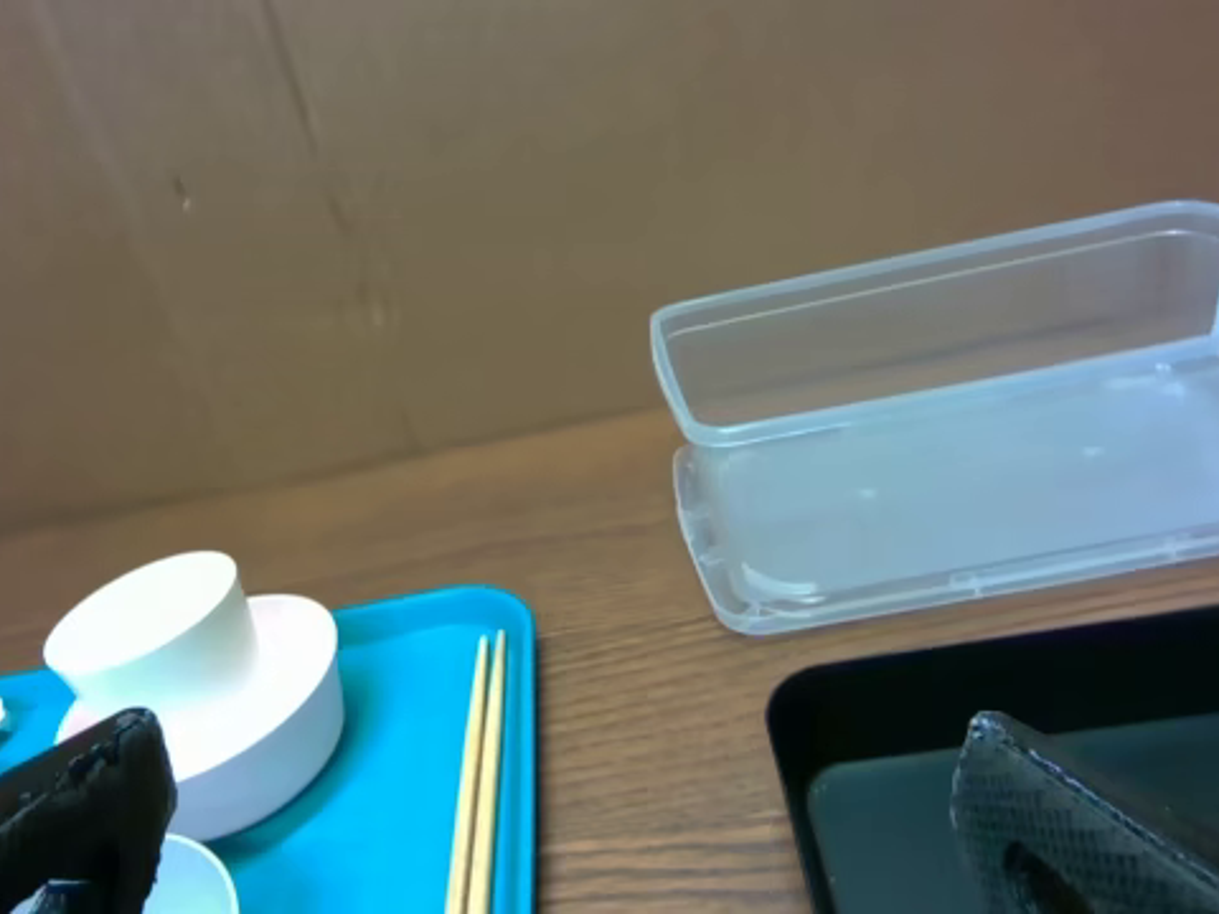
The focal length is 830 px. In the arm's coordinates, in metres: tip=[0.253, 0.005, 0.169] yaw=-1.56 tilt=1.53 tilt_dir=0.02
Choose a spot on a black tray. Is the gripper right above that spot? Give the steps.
Black tray: pixel (1212, 663)
Going straight down, the gripper lands: below the picture
Error right in the picture ~ 0.194 m
Error up in the picture ~ 0.152 m
Picture right, in the arm's axes = (cos(yaw), sin(yaw)) = (cos(-1.56), sin(-1.56)) = (0.011, -1.000)
Picture up, in the arm's axes = (-sin(yaw), cos(yaw)) = (1.000, 0.011)
Move = error right * picture right + error up * picture up = 0.194 * (0.011, -1.000) + 0.152 * (1.000, 0.011) = (0.154, -0.192) m
New position = tip + move = (0.253, 0.005) + (0.154, -0.192) = (0.407, -0.187) m
Distance to move = sqrt(0.154**2 + (-0.192)**2) = 0.246 m
Lined up (within 0.02 m)? 0.246 >= 0.02, so no
